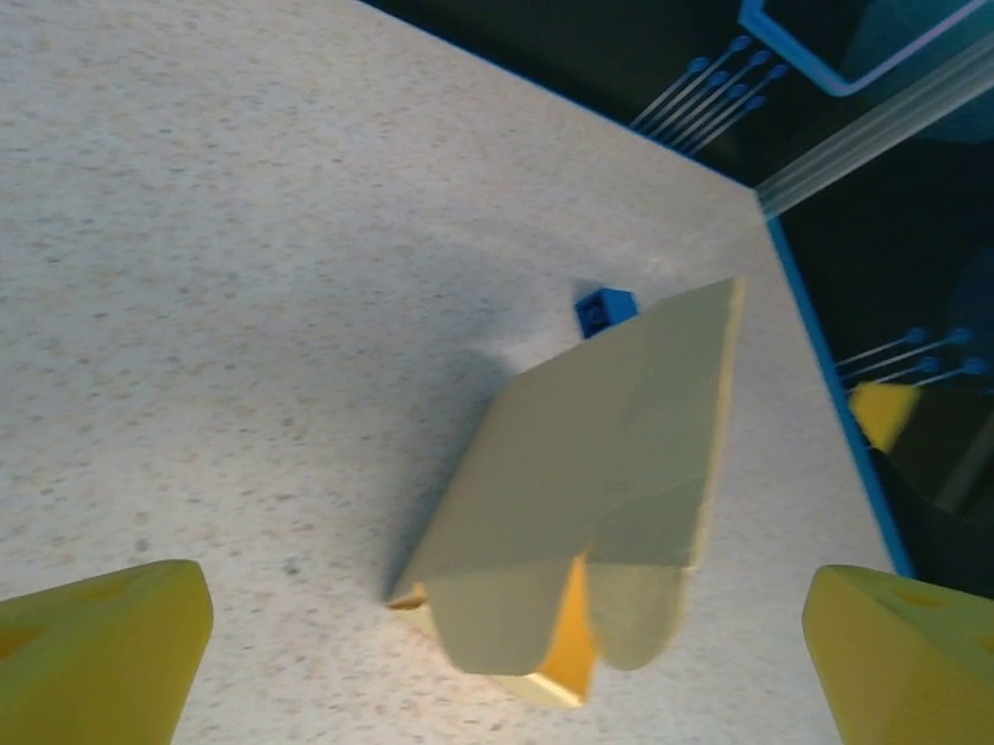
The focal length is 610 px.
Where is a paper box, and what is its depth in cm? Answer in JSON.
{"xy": [553, 557], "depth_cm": 21.7}
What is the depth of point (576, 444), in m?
0.260
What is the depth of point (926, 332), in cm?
69.8
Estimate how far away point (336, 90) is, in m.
0.418
